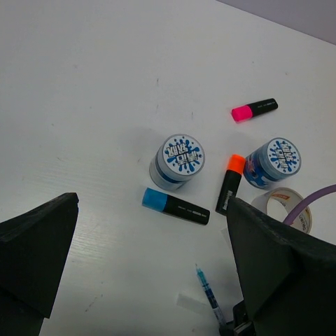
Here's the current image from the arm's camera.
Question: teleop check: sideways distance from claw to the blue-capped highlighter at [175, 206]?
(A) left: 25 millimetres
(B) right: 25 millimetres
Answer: (B) right: 25 millimetres

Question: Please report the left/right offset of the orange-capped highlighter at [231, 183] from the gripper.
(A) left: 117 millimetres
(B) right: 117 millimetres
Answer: (B) right: 117 millimetres

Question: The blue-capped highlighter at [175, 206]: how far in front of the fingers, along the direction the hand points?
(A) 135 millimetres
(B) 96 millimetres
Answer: (A) 135 millimetres

